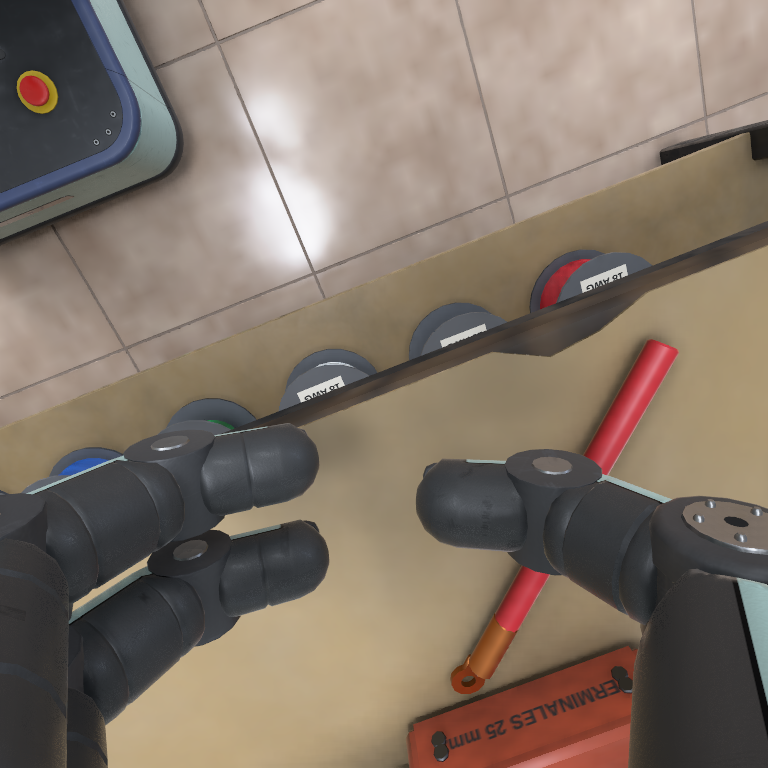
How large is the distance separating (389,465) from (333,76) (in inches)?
34.50

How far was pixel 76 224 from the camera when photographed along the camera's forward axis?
2.871 feet

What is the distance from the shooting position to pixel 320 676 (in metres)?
0.233

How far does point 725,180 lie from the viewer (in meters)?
0.747

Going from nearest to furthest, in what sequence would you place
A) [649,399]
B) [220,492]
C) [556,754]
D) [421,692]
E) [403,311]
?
[220,492] → [649,399] → [556,754] → [421,692] → [403,311]

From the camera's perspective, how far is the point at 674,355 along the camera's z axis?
182 mm

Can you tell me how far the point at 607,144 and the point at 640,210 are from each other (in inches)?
10.28

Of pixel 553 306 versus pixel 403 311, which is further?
pixel 403 311

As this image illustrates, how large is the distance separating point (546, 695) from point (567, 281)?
1.864ft

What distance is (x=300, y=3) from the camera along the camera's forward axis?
2.624 ft

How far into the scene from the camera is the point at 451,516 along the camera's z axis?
119mm

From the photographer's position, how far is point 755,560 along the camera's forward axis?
76 mm

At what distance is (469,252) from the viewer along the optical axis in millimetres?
745

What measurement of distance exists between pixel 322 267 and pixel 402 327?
27.1 centimetres

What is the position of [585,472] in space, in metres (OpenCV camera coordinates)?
(0.051, 0.022, 0.116)

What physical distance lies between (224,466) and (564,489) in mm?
82

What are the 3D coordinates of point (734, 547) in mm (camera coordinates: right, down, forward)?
(60, 28, 79)

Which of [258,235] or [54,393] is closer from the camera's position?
[258,235]

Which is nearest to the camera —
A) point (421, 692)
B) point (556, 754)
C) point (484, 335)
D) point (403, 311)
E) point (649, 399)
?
point (649, 399)

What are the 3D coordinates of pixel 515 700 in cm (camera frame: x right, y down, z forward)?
(6.7, 16.2, 23.7)

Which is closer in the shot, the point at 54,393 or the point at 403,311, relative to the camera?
the point at 403,311

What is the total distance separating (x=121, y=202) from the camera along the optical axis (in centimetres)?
87.1

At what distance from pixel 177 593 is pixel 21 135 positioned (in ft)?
2.459
